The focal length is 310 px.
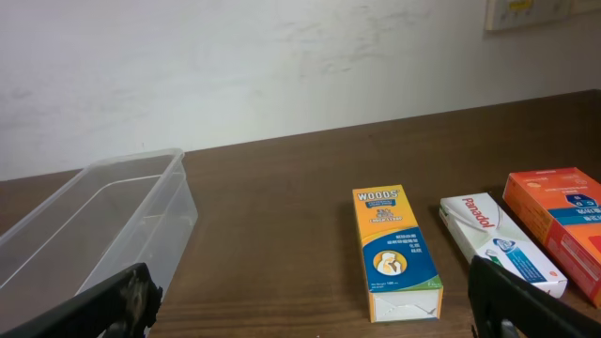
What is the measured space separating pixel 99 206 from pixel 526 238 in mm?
488

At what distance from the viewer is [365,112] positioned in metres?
0.614

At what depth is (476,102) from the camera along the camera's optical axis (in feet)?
1.971

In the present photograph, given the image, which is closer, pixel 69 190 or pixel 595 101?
pixel 69 190

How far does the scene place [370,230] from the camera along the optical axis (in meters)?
0.289

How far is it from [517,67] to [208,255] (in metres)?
0.631

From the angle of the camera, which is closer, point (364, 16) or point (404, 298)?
point (404, 298)

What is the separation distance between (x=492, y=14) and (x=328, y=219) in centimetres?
45.0

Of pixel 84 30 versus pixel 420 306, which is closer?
pixel 420 306

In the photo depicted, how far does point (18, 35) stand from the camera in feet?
1.764

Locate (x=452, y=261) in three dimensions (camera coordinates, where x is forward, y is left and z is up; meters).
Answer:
(0.293, -0.149, -0.090)

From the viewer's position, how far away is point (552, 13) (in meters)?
0.507

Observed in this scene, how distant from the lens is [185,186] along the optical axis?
39.0 centimetres

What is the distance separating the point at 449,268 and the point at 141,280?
0.283 meters

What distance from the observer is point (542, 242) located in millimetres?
288

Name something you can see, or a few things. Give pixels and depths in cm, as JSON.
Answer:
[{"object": "container", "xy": [103, 211], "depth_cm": 40.6}]

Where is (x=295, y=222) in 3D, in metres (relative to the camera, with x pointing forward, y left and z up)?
(0.385, 0.003, -0.068)

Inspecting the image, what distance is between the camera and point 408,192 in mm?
398
